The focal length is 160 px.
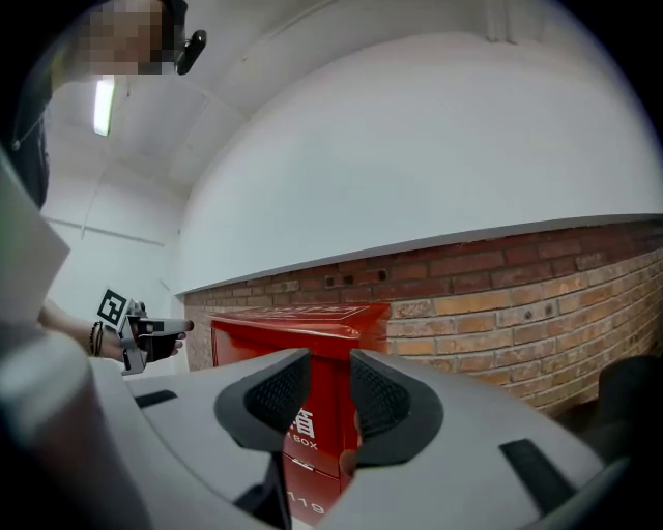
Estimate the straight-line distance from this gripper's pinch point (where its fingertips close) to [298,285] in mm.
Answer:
559

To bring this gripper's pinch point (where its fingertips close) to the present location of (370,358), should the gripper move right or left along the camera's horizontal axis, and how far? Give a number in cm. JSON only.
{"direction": "right", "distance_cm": 3.1}

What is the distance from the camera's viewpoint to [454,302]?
1.220 feet

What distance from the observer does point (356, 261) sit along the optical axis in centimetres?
53.0

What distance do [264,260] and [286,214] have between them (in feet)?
0.631

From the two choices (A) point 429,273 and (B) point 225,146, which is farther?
(B) point 225,146

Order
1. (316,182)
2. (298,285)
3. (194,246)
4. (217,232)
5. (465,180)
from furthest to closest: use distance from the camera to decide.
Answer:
(194,246) > (217,232) > (298,285) > (316,182) > (465,180)

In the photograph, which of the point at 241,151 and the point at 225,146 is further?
the point at 225,146

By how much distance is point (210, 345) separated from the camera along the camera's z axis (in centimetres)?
106.1

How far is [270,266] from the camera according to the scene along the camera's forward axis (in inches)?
21.73

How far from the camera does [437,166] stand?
30.9 centimetres

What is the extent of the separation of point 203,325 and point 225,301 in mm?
573

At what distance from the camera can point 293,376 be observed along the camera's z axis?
0.264 feet

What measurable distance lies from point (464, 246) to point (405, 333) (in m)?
0.310

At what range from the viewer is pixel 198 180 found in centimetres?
159.5

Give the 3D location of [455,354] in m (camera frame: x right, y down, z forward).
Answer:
(0.358, 0.254, 0.348)

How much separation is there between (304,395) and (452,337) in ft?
1.548

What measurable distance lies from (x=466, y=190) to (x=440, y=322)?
353mm

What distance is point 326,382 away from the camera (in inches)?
5.53

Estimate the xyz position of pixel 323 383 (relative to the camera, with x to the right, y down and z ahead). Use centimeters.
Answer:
(-0.8, 12.2, 14.2)

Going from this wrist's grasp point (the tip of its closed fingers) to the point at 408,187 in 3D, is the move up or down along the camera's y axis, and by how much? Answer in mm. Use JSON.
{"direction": "up", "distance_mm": 251}

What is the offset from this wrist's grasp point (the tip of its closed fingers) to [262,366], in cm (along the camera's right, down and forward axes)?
(-2.9, -0.1, -3.8)

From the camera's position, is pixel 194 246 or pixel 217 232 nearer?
pixel 217 232

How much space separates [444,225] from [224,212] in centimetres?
112.3

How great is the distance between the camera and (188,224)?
1.447 metres

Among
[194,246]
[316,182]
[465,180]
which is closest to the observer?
[465,180]

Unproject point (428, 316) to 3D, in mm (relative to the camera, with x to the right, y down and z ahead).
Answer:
(282, 144, 404)
